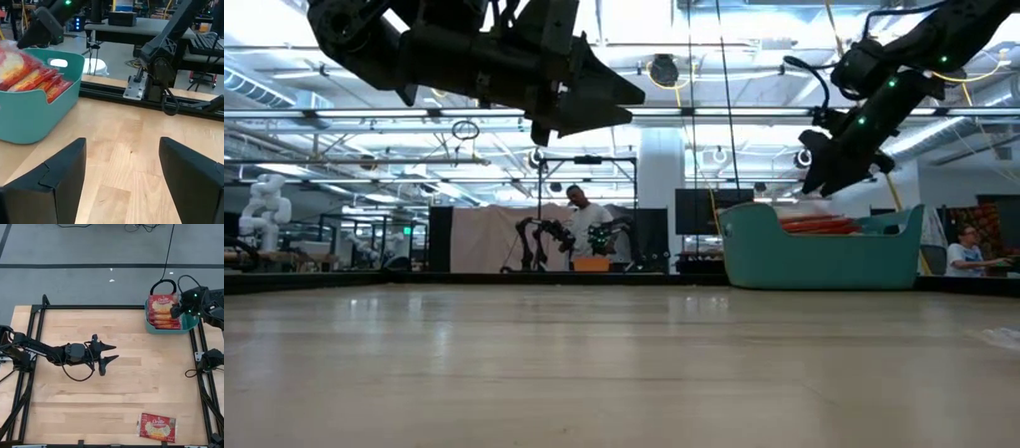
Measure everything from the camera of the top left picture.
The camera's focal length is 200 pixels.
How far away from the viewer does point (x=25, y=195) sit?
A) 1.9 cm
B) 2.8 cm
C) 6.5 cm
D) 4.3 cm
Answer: D
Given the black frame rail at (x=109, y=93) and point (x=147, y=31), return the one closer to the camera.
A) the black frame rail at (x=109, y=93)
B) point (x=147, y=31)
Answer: A
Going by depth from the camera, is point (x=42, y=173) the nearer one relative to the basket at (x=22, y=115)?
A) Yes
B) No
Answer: A
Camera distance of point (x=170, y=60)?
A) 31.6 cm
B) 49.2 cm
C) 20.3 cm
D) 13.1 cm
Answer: B
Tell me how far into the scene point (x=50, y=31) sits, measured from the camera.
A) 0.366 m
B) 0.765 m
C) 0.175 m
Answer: A
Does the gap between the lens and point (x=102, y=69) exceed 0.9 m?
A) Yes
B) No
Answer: A
